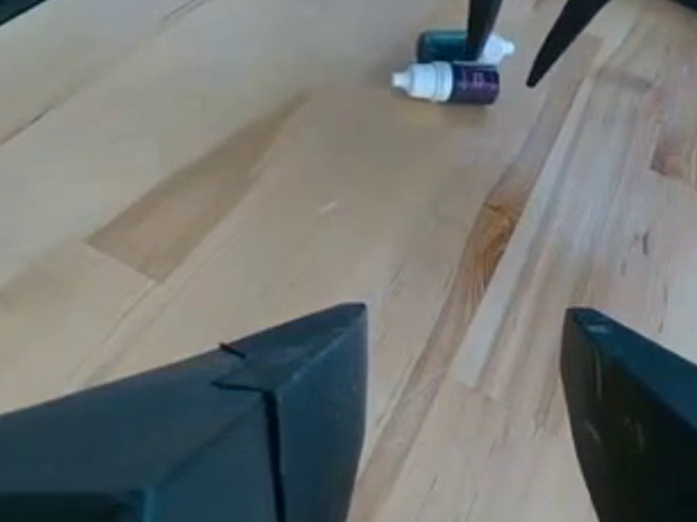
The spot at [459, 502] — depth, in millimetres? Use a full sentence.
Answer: The camera sees the spot at [459, 502] at a depth of 211 mm.
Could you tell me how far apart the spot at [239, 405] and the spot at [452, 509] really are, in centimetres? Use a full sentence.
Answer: The straight-line distance between the spot at [239, 405] and the spot at [452, 509] is 15.9 cm.
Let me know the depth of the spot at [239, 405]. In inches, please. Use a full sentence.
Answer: The spot at [239, 405] appears at a camera distance of 2.6 in.
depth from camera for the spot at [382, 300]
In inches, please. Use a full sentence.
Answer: The spot at [382, 300] is at a depth of 9.9 in.
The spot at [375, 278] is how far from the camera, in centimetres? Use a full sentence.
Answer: The camera sees the spot at [375, 278] at a depth of 25.8 cm.
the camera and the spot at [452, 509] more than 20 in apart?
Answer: Nope.
